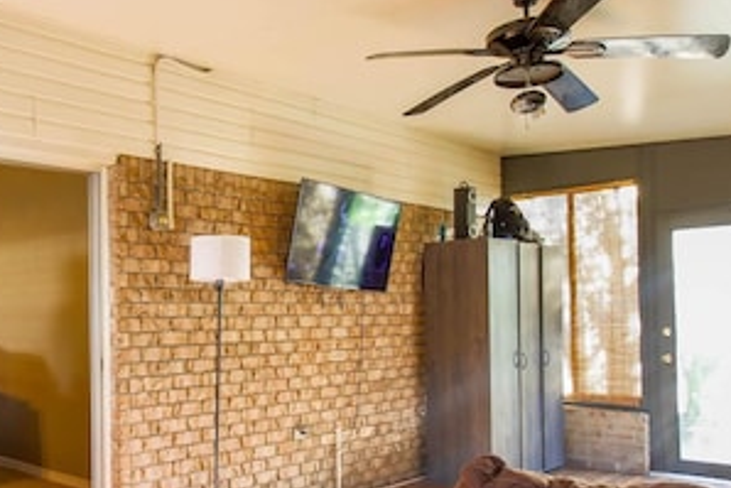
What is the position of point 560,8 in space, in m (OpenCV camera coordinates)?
(0.72, -0.91, 3.33)

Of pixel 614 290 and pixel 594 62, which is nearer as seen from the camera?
pixel 594 62

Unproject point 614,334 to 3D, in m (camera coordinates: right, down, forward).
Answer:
(2.12, 0.84, 7.22)

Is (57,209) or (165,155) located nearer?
(165,155)

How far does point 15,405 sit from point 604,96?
5.21 meters

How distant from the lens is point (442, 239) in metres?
6.92

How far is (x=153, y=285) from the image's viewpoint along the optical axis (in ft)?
13.9

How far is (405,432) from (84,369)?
273cm

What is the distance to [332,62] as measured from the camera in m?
4.87

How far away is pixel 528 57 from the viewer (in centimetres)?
364

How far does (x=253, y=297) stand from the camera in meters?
4.96

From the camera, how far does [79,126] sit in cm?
391

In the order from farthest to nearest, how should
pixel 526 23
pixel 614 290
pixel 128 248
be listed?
pixel 614 290
pixel 128 248
pixel 526 23

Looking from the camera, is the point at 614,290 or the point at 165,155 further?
the point at 614,290

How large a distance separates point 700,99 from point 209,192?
3.52m

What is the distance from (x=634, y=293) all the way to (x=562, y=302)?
57 centimetres

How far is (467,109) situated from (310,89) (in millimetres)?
1346

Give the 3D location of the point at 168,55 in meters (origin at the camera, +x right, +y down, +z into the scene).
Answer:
(-1.18, -1.12, 4.44)

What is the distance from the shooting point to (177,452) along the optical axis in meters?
4.26

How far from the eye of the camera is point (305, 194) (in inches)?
208

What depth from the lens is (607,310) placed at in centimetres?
726

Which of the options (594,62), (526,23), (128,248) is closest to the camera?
(526,23)

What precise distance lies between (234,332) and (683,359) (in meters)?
4.16
